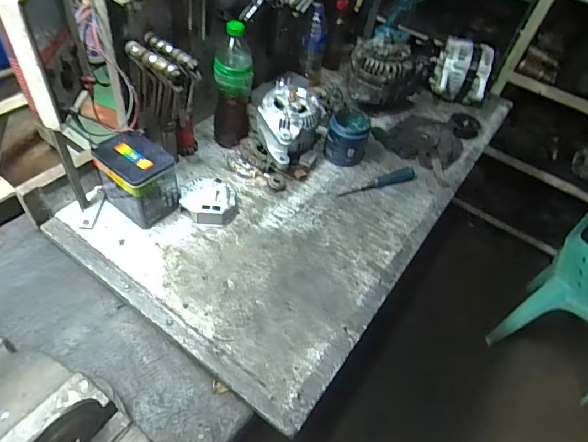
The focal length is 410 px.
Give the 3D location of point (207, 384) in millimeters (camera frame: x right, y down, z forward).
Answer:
(-135, 256, 642)

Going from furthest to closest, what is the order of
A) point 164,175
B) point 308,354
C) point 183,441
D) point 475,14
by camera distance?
point 475,14
point 164,175
point 308,354
point 183,441

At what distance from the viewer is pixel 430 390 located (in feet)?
5.385

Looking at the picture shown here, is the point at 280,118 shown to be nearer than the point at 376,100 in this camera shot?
Yes

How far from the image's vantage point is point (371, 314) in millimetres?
723

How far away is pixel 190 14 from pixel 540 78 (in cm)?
139.1

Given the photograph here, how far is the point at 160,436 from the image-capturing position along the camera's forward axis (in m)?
0.580

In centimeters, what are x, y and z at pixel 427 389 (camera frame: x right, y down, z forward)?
(52.6, 66.5, 163.8)

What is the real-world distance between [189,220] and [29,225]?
1.007 feet

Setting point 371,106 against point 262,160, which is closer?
point 262,160

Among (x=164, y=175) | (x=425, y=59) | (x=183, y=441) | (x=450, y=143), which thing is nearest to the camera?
(x=183, y=441)

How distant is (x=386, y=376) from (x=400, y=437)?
231 mm

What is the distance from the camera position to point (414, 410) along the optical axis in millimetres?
1626

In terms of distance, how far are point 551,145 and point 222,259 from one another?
1709 millimetres

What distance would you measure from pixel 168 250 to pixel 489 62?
0.939m

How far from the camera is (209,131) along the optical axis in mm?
972

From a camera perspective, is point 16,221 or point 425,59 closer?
point 16,221

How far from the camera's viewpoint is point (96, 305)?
2.309 feet

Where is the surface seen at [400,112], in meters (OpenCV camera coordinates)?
(0.287, -0.292, 1.120)

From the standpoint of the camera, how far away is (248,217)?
0.827 m

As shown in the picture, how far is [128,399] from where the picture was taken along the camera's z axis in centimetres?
60.6

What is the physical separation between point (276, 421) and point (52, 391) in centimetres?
33.8

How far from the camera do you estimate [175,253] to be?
29.50 inches
